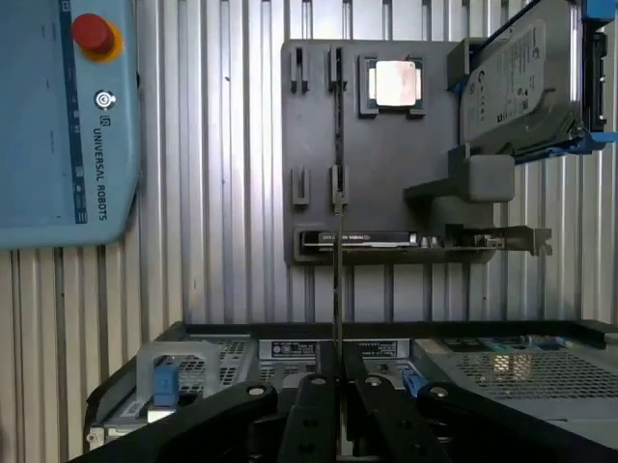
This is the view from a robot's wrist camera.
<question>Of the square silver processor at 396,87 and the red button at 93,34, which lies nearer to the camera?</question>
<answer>The red button.</answer>
